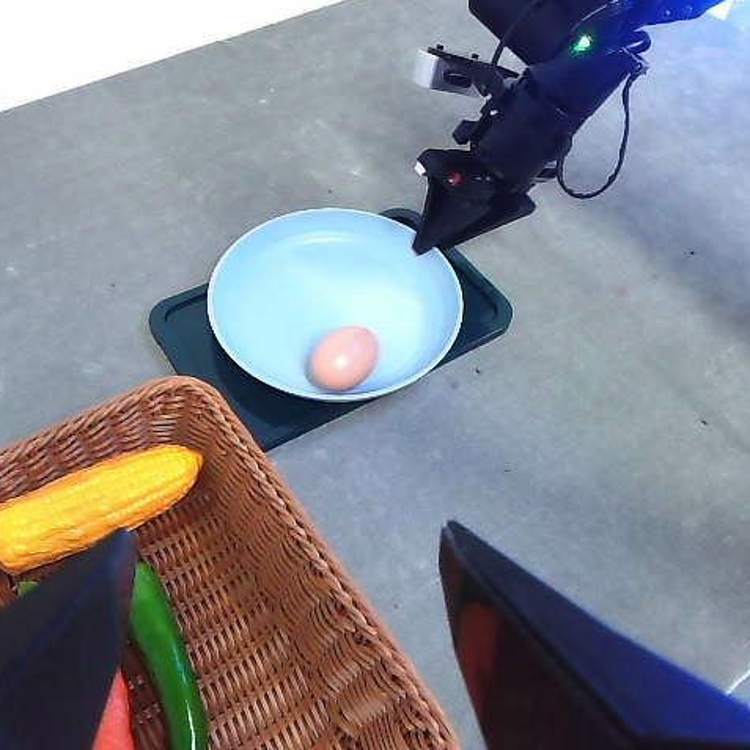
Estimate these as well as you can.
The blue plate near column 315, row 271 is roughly 20.2 cm across.
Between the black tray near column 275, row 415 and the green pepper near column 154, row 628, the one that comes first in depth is the green pepper.
